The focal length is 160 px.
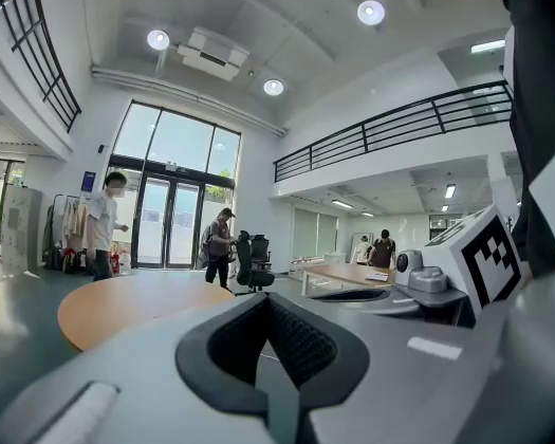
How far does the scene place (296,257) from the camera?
5834 mm

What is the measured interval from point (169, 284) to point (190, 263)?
3308 mm

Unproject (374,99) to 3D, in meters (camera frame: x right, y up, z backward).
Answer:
(2.166, 2.620, -2.677)

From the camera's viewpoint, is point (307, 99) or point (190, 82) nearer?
point (190, 82)

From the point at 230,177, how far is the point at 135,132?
9.446ft

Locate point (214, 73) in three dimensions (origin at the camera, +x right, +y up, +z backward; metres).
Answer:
(-1.489, 3.662, -2.840)

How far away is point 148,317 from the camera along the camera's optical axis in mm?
502

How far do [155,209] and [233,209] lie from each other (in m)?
2.001

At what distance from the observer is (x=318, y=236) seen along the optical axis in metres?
6.572

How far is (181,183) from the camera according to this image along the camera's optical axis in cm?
361.8

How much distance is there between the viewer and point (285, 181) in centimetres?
454.9

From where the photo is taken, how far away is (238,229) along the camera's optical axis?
4.317 meters

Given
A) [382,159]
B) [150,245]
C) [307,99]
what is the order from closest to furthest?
[382,159]
[150,245]
[307,99]

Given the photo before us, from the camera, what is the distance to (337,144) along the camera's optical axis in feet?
11.261

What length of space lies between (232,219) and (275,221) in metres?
1.475

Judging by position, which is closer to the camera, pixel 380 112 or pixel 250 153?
pixel 380 112

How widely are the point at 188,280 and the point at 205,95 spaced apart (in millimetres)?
4529

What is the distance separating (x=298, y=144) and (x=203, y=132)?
110.41 inches

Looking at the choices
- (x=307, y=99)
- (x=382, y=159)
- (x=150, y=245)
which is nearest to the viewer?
(x=382, y=159)

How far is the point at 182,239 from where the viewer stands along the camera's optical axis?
3.647 metres

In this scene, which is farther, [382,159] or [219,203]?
[219,203]

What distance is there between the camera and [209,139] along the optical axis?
159.38 inches

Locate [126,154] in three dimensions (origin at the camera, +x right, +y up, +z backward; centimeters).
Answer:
(-360.3, 161.3, -269.5)
